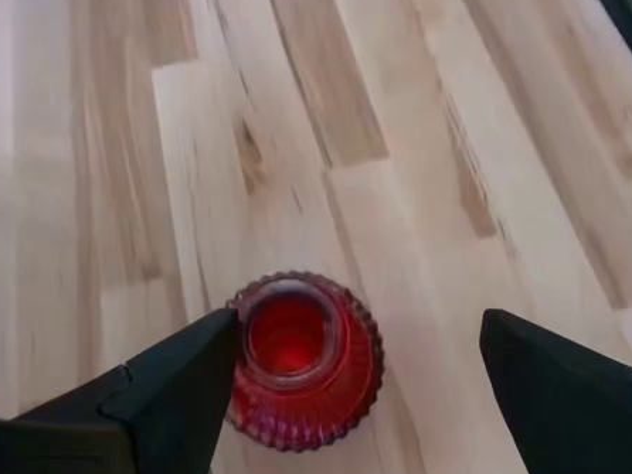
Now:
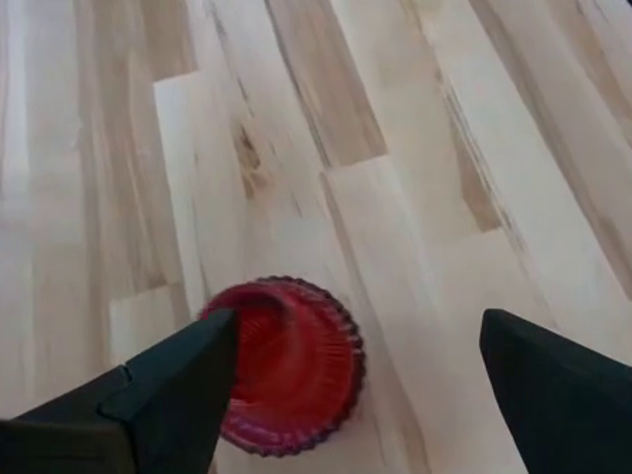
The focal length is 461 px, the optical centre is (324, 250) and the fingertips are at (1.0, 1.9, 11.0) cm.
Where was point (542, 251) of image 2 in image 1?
[534, 259]
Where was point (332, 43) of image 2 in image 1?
[335, 42]
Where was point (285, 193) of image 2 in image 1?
[286, 190]
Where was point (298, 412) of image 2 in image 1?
[316, 407]
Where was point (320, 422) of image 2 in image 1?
[339, 418]
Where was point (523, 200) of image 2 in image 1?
[517, 209]
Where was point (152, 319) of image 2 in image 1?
[146, 311]
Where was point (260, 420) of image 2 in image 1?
[278, 415]
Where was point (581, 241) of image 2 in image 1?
[570, 252]
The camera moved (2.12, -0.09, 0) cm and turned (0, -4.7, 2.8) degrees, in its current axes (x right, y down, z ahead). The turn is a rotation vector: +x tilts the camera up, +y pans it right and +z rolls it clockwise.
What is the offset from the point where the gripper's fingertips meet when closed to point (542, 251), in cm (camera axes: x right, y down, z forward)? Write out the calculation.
Same point in image 1: (534, 259)
Lens distortion: small
Corrected for the turn = (534, 259) rotated by (0, 4.7, -2.8) degrees = (582, 248)
Shift in x = 582 - 542 = 40 px
Pixels from centre = 582 - 324 = 258 px
Depth = (focal length × move right - pixels from centre × move ahead) / shift = (461 × 2.12 - 258 × 0) / 40 = (977.32 - 0) / 40 = 977.32 / 40 = 24.4 cm
Right of the camera = (x - centre x) × depth / focal length = (542 - 324) × 24.4 / 461 = 11.5 cm
Down from the camera = (y - centre y) × depth / focal length = (251 - 250) × 24.4 / 461 = 0.1 cm
Offset = (right, down, depth) - fingertips = (11.5, 0.1, 24.4) - (1.0, 1.9, 11.0) = (10.5, -1.8, 13.4) cm
Between the fingers? no
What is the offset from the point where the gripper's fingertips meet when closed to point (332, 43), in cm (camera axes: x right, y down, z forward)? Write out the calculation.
Same point in image 1: (335, 42)
Lens distortion: small
Corrected for the turn = (335, 42) rotated by (0, 4.7, -2.8) degrees = (363, 40)
Shift in x = 363 - 332 = 31 px
Pixels from centre = 363 - 324 = 39 px
Depth = (focal length × move right - pixels from centre × move ahead) / shift = (461 × 2.12 - 39 × 0) / 31 = (977.32 - 0) / 31 = 977.32 / 31 = 31.5 cm
Right of the camera ≈ 0.5 cm
Down from the camera ≈ -14.3 cm
Offset = (right, down, depth) - fingertips = (0.5, -14.3, 31.5) - (1.0, 1.9, 11.0) = (-0.5, -16.2, 20.5) cm
Between the fingers? no
